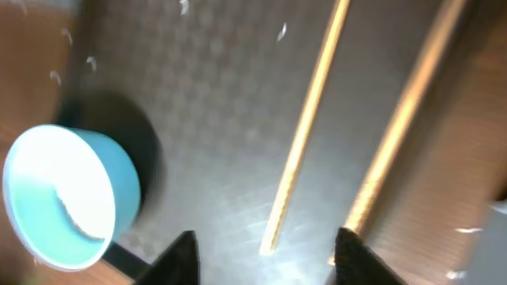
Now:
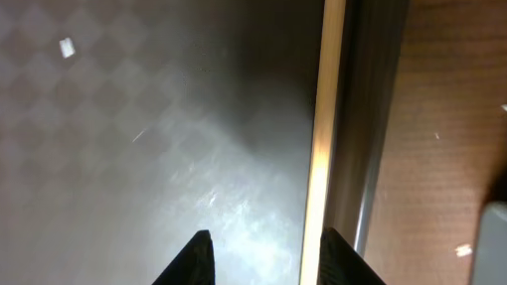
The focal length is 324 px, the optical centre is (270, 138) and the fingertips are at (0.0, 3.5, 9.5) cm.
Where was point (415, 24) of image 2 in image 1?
[474, 78]
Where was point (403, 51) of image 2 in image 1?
[462, 92]
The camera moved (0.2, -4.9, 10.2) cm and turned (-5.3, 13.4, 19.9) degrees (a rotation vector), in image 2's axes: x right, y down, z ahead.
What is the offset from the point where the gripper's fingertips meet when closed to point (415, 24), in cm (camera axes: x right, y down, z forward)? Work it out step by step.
Same point in image 1: (474, 78)
Lens distortion: small
With the camera's turn undone = (474, 78) rotated by (5.3, -13.4, -19.9) degrees = (352, 5)
Parallax in x = 352 - 415 = -63 px
Pixels from centre = 352 - 270 = 82 px
Depth = (focal length * move right - pixels from centre * move ahead) / parallax = (324 * 0.2 - 82 * 10.2) / (-63) = (64.8 - 836.4) / (-63) = -771.6 / (-63) = 12.2 cm
Right of the camera = (x - centre x) * depth / focal length = (415 - 270) * 12.2 / 324 = 5.5 cm
Down from the camera = (y - centre y) * depth / focal length = (24 - 138) * 12.2 / 324 = -4.3 cm
From the fingertips = (right, down, depth) - fingertips = (5.5, -4.3, 12.2) - (0.0, 3.5, 9.5) = (5.5, -7.8, 2.7) cm
Between the fingers? no
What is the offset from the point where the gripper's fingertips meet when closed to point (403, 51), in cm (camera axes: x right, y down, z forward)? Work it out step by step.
Same point in image 1: (462, 92)
Lens distortion: small
With the camera's turn undone = (462, 92) rotated by (5.3, -13.4, -19.9) degrees = (346, 21)
Parallax in x = 346 - 403 = -57 px
Pixels from centre = 346 - 270 = 76 px
Depth = (focal length * move right - pixels from centre * move ahead) / parallax = (324 * 0.2 - 76 * 10.2) / (-57) = (64.8 - 775.2) / (-57) = -710.4 / (-57) = 12.5 cm
Right of the camera = (x - centre x) * depth / focal length = (403 - 270) * 12.5 / 324 = 5.1 cm
Down from the camera = (y - centre y) * depth / focal length = (51 - 138) * 12.5 / 324 = -3.4 cm
From the fingertips = (right, down, depth) - fingertips = (5.1, -3.4, 12.5) - (0.0, 3.5, 9.5) = (5.1, -6.9, 3.0) cm
Between the fingers? no
